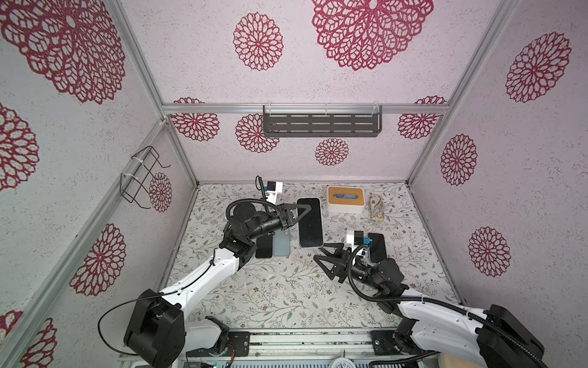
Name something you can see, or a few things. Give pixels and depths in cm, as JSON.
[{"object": "white tissue box wooden lid", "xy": [341, 199], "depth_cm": 112.4}, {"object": "map print glasses case", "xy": [376, 204], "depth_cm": 110.4}]
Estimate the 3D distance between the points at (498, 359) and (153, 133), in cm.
118.5
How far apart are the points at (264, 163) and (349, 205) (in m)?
0.485
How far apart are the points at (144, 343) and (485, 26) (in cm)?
127.5
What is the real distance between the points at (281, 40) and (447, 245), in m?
1.059
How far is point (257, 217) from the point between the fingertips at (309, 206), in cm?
17.3
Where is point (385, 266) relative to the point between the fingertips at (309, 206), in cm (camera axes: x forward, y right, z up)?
-9.9, 18.7, -15.2
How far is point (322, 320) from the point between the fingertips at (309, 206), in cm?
42.8
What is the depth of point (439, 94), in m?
0.923
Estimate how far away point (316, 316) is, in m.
0.817
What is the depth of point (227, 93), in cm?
90.6
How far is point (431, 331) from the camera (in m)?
0.602
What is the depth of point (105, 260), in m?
0.686
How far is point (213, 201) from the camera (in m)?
1.152
